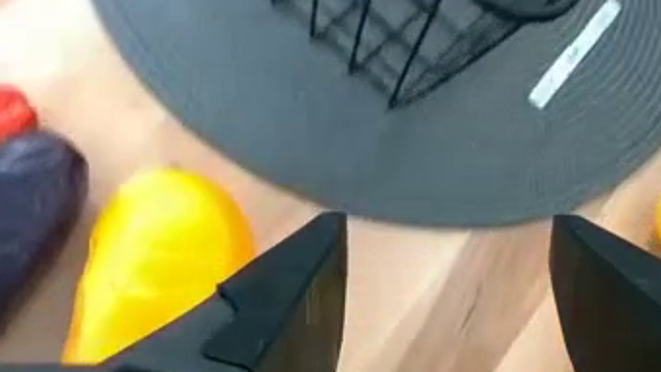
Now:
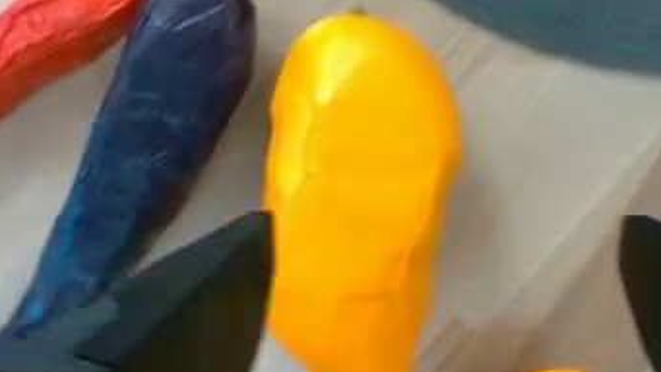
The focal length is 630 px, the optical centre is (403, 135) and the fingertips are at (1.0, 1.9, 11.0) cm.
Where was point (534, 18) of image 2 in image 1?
[327, 184]
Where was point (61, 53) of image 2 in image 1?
out of view
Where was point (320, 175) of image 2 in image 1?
[125, 286]
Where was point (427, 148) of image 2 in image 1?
[222, 268]
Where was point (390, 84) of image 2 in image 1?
[194, 218]
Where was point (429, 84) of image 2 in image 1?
[229, 220]
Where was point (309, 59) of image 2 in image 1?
[126, 199]
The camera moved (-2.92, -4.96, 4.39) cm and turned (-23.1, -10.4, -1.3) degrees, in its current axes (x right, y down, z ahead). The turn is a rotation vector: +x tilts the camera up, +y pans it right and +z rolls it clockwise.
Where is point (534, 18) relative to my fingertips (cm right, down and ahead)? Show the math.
Match in image 1: (327, 184)
Lens distortion: small
Without the rotation = (327, 184) rotated by (23.1, 10.4, 1.3) degrees = (444, -78)
Disparity in y = -78 - 18 = -96 px
Pixels from centre = -78 - 135 = -213 px
Depth = (focal length × move down - pixels from centre × move ahead) / disparity = (630 × (-4.96) - (-213) × 4.39) / (-96) = (-3124.8 - (-935.07)) / (-96) = -2189.73 / (-96) = 22.8 cm
Right of the camera = (x - centre x) × depth / focal length = (534 - 403) × 22.8 / 630 = 4.7 cm
Down from the camera = (y - centre y) × depth / focal length = (18 - 135) × 22.8 / 630 = -4.2 cm
Offset = (right, down, depth) - fingertips = (4.7, -4.2, 22.8) - (1.0, 1.9, 11.0) = (3.7, -6.1, 11.8) cm
If I closed now, would that point be between the fingertips? no
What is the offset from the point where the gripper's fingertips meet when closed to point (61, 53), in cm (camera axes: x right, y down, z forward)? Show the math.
Match in image 1: out of view, so can't triangulate
Depth by eye ≈ 19.5 cm
Right of the camera = (x - centre x) × depth / focal length = (61 - 403) × 19.5 / 630 = -10.6 cm
Down from the camera = (y - centre y) × depth / focal length = (53 - 135) × 19.5 / 630 = -2.5 cm
Offset = (right, down, depth) - fingertips = (-10.6, -2.5, 19.5) - (1.0, 1.9, 11.0) = (-11.6, -4.4, 8.5) cm
If I closed now, would that point be between the fingertips? no
